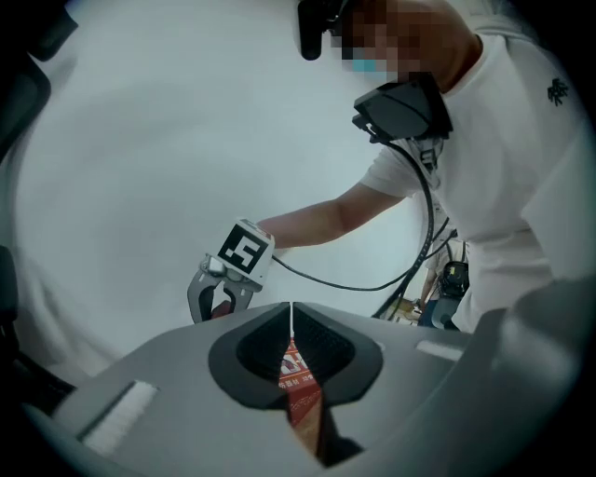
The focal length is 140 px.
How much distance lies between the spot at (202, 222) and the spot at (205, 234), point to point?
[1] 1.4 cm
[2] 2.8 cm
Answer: [2]
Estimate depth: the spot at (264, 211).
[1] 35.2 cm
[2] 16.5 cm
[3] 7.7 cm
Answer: [1]
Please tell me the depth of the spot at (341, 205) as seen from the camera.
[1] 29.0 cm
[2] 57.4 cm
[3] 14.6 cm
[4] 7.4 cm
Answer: [1]
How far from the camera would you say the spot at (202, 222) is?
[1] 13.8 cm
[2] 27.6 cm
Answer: [2]
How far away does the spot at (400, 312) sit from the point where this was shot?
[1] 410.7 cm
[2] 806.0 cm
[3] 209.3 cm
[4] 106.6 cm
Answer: [4]
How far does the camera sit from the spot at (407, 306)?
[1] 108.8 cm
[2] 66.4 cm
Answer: [1]
